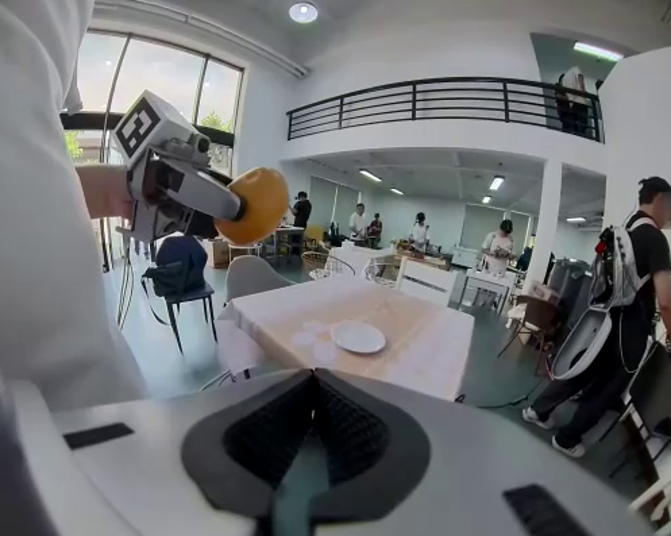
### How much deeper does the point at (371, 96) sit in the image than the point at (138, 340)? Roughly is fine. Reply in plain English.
About 2.1 metres further away.

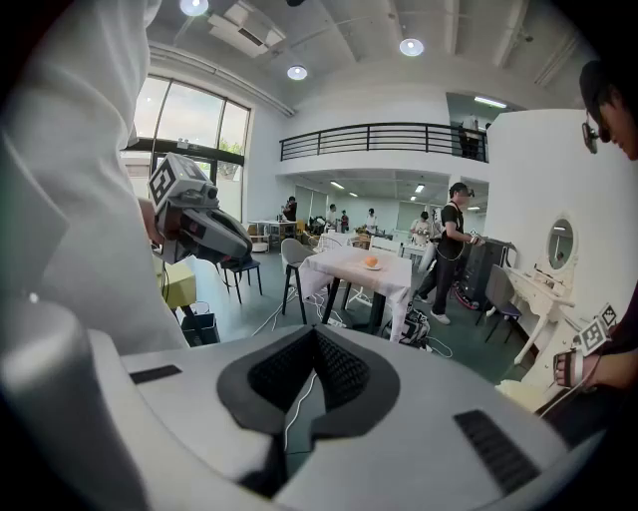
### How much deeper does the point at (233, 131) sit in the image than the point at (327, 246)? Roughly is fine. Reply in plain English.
About 0.6 metres further away.

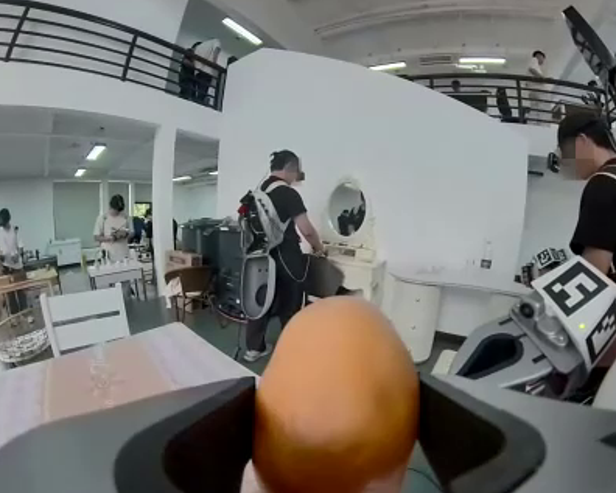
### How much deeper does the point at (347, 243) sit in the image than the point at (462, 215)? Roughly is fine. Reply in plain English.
About 0.6 metres further away.

